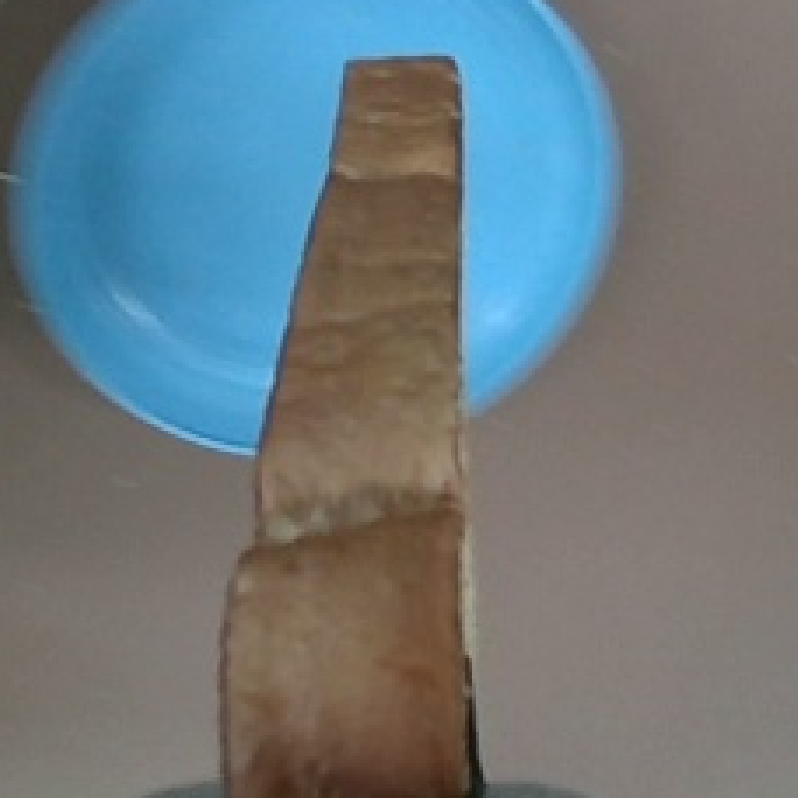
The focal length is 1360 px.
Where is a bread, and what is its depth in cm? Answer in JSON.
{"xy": [351, 593], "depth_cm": 9.8}
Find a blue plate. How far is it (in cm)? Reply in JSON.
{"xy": [169, 162], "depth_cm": 45.5}
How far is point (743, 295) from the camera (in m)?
0.549
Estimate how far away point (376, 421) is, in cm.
11.3
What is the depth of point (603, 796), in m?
0.658
